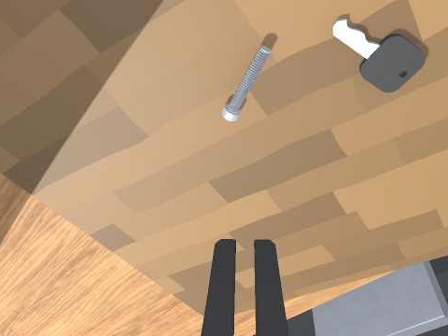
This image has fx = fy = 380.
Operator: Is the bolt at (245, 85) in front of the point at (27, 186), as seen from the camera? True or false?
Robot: True
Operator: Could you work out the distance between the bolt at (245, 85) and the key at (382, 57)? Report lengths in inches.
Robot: 2.7 inches
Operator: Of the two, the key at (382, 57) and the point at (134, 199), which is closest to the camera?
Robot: The key at (382, 57)
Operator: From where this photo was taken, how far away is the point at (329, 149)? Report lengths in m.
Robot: 0.225 meters
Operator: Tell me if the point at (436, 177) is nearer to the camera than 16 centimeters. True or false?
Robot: False
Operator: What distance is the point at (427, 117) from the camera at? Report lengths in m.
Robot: 0.207 meters
